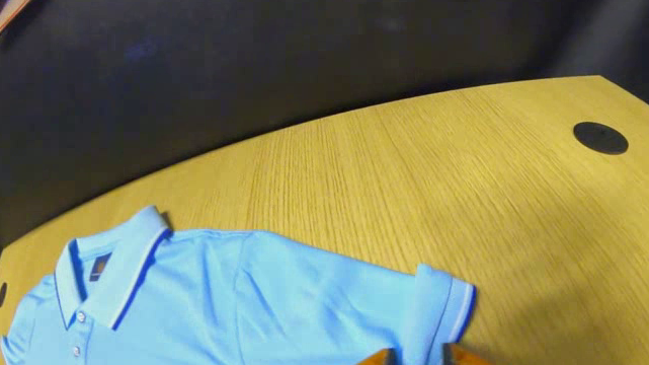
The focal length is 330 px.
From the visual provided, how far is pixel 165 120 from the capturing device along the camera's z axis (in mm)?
316

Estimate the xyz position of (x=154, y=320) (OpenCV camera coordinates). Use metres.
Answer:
(-0.127, 0.100, 0.184)

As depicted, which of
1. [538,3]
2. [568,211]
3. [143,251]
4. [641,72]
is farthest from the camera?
[641,72]

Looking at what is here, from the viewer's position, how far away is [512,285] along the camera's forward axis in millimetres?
133

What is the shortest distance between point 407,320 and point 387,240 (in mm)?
58

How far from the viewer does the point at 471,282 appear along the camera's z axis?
0.469 ft

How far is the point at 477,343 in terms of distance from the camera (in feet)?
0.387

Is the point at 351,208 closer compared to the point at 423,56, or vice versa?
the point at 351,208

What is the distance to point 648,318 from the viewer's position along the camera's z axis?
0.276 feet

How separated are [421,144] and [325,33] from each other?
0.156m

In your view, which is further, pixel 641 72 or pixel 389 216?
pixel 641 72

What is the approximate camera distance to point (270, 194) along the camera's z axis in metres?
0.248

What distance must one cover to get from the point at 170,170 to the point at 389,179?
0.827 feet

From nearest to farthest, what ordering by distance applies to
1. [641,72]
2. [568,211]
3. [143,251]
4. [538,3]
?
1. [568,211]
2. [143,251]
3. [538,3]
4. [641,72]

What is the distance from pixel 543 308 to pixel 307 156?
0.216 meters

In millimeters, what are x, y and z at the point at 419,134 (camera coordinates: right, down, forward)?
(77, -46, 256)

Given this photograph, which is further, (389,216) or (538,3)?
(538,3)

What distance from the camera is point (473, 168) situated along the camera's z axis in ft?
0.681

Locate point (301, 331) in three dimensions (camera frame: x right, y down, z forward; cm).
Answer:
(-1.6, 8.5, 15.2)

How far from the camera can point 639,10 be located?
25.0 centimetres

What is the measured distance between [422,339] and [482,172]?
13.5cm

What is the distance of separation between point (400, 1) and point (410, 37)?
47mm

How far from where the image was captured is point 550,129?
0.219 metres
